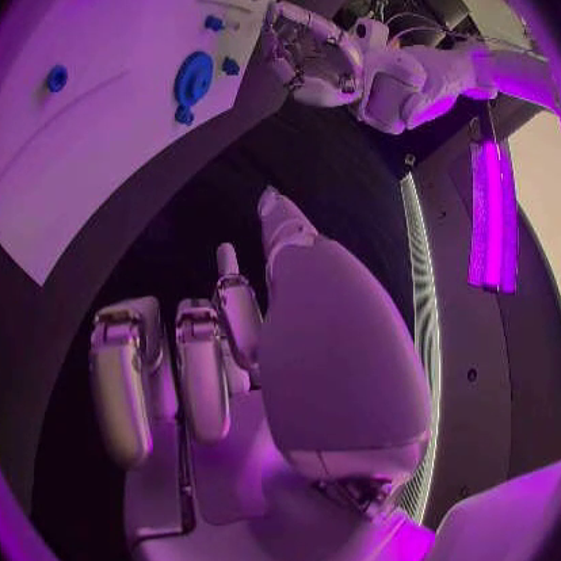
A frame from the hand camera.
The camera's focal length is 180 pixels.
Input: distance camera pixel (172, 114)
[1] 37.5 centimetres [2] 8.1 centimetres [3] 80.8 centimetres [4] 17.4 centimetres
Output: 4
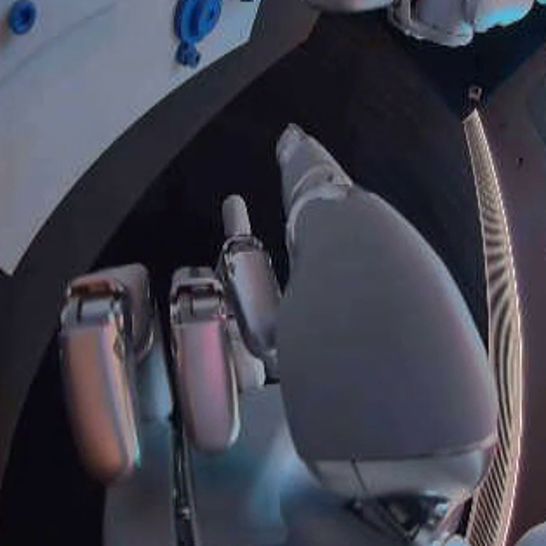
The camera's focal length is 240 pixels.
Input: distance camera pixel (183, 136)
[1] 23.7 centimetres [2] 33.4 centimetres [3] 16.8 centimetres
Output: 2
